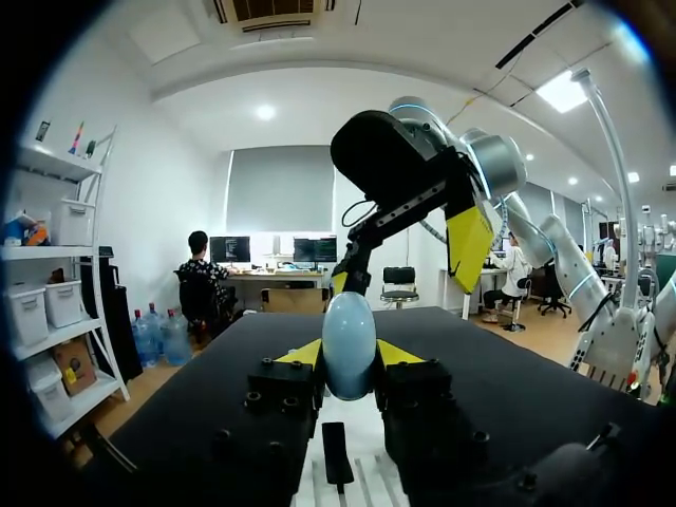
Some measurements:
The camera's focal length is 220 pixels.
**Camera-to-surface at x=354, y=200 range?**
296 centimetres, roughly.

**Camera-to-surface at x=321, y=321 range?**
63 centimetres, roughly.

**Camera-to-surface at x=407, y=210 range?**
18 centimetres, roughly.

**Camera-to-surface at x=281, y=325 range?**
58 centimetres, roughly.

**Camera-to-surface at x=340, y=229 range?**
294 centimetres, roughly.

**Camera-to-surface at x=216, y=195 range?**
276 centimetres, roughly.

